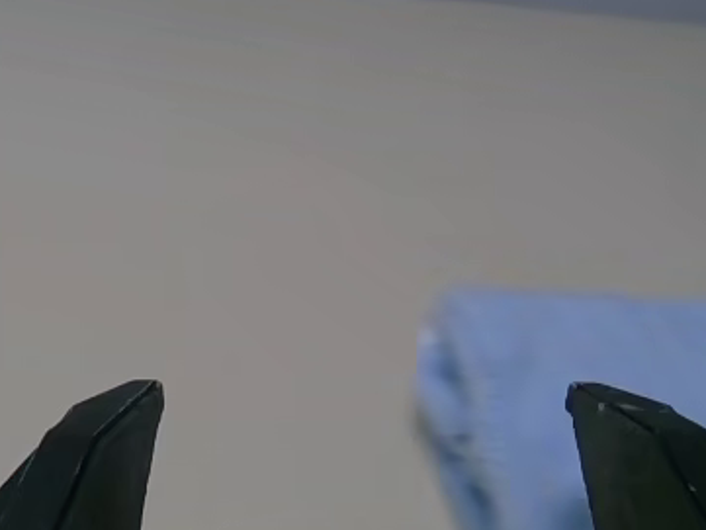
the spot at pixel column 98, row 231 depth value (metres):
0.346
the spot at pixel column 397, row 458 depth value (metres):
0.236
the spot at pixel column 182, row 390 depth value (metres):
0.251
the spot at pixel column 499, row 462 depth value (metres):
0.177
